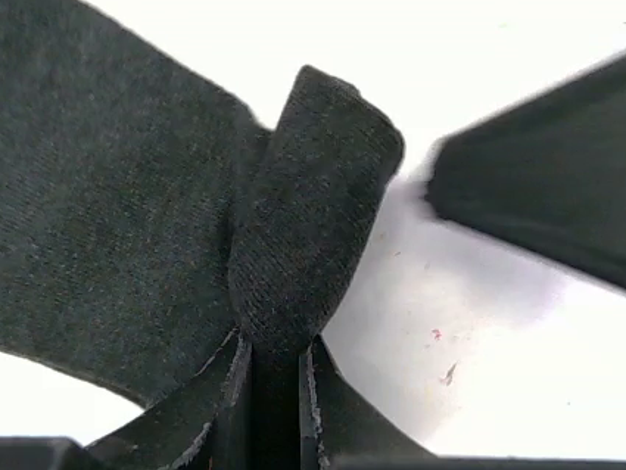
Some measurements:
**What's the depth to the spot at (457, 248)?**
Roughly 182mm from the viewpoint.

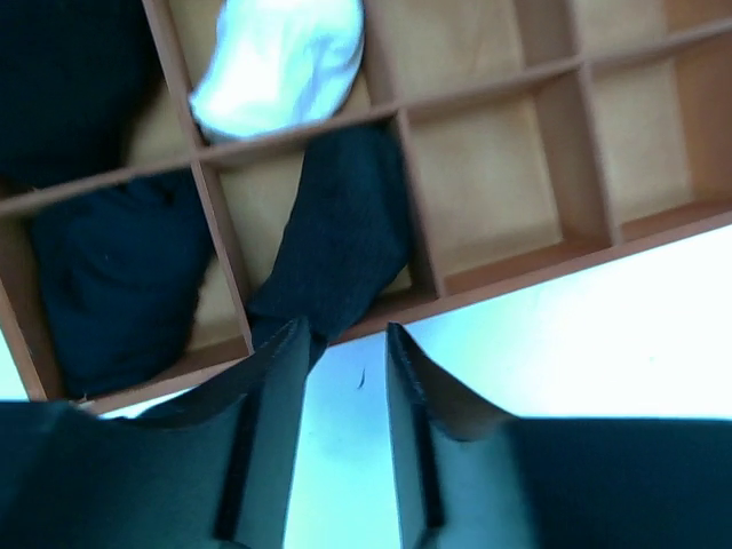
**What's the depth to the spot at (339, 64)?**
Roughly 191mm from the viewpoint.

